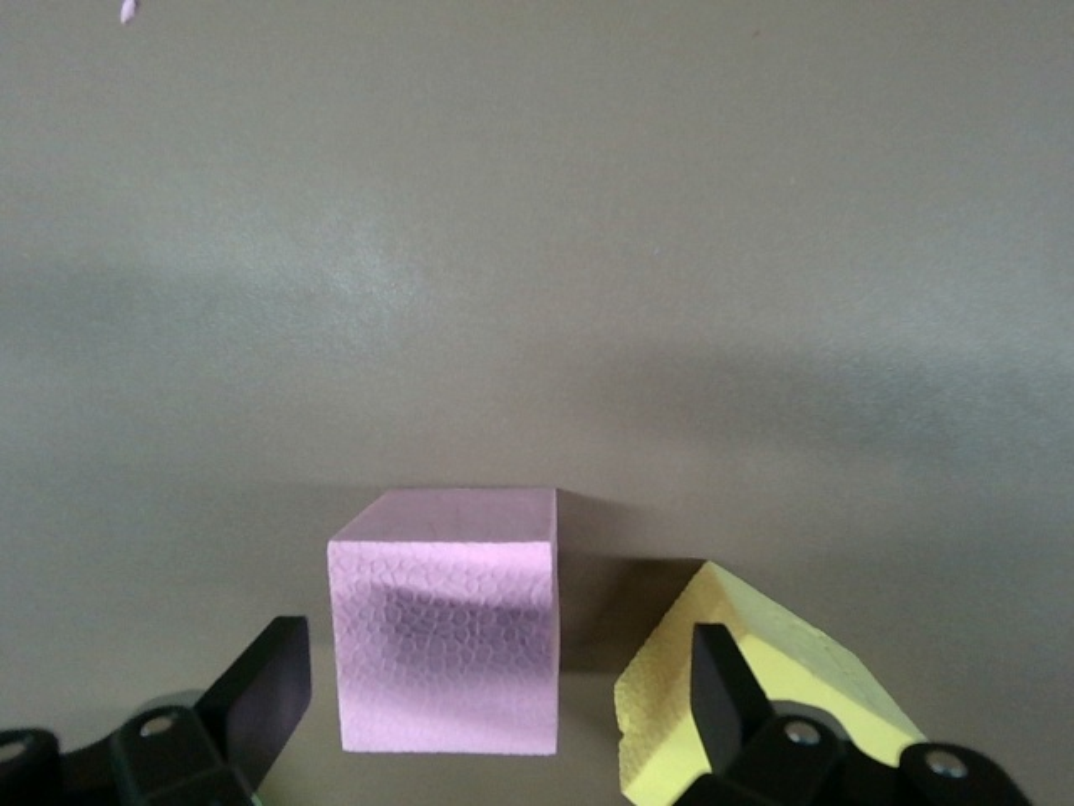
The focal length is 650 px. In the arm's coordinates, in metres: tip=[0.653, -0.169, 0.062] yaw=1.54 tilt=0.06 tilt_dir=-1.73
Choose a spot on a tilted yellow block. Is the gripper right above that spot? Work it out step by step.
Tilted yellow block: pixel (813, 660)
Where the gripper would land: (505, 640)
Offset right in the image ≈ 0.085 m
Offset up in the image ≈ -0.012 m
Image right, in the arm's axes = (cos(yaw), sin(yaw)) = (cos(1.54), sin(1.54)) = (0.031, 1.000)
Image up, in the arm's axes = (-sin(yaw), cos(yaw)) = (-1.000, 0.031)
Move = offset right × image right + offset up × image up = 0.085 × (0.031, 1.000) + (-0.012) × (-1.000, 0.031) = (0.015, 0.085) m
New position = tip + move = (0.653, -0.169) + (0.015, 0.085) = (0.668, -0.084) m
Distance to move = √(0.015² + 0.085²) = 0.086 m
Lined up (within 0.02 m)? 0.086 ≥ 0.02, so no
